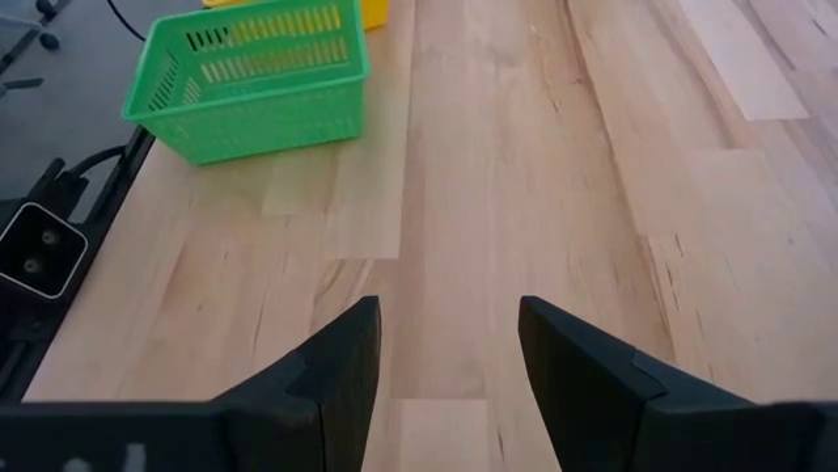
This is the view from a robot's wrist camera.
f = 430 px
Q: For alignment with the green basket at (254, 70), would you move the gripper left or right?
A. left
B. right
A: A
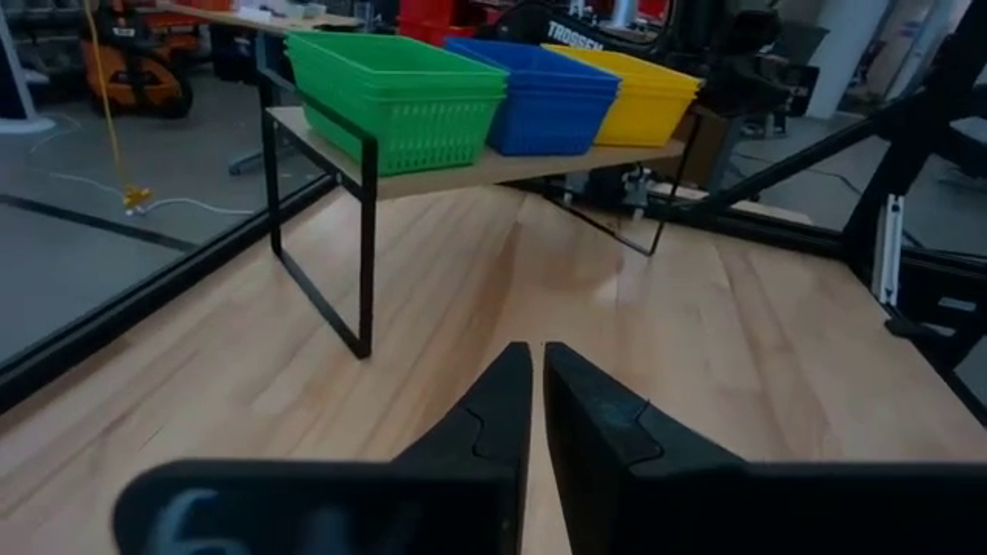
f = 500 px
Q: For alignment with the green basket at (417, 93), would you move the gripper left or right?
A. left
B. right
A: A
